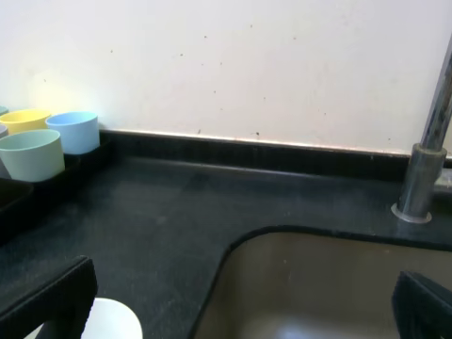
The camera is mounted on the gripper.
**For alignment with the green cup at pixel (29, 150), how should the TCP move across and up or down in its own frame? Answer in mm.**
277 mm to the left, 82 mm down

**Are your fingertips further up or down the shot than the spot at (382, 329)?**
up

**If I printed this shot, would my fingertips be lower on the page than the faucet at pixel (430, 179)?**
yes

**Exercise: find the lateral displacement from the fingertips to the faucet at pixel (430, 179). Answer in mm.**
216 mm to the right

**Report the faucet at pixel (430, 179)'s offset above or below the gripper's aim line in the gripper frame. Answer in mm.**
103 mm down

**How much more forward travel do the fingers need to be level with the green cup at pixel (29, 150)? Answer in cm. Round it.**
28 cm

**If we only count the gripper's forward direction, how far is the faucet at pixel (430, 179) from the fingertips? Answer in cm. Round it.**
25 cm

